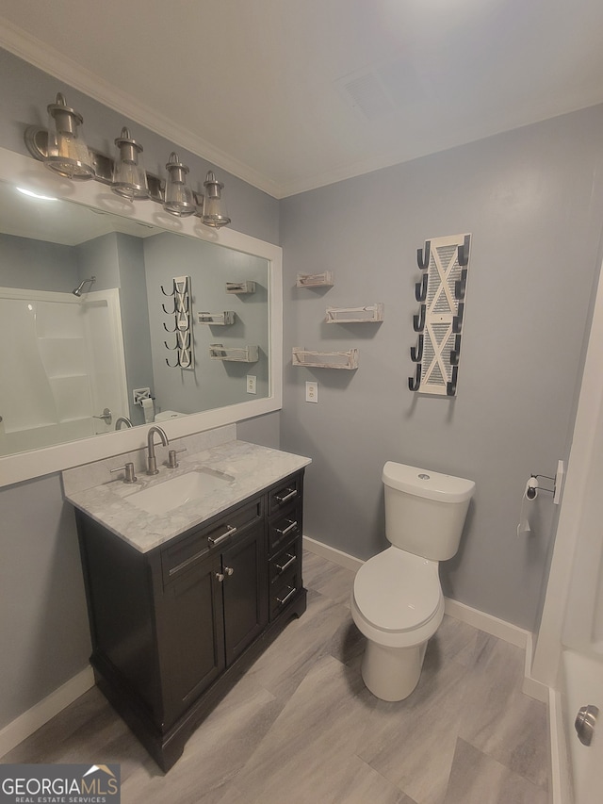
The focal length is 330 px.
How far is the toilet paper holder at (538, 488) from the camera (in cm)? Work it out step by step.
Edges: (557, 463), (557, 504)
Actual size ≈ 18.9 cm
Size in the image = 504 − 463 = 41 px
Depth = focal length × actual size / size in the image = 330 × 18.9 / 41 = 152.1 cm
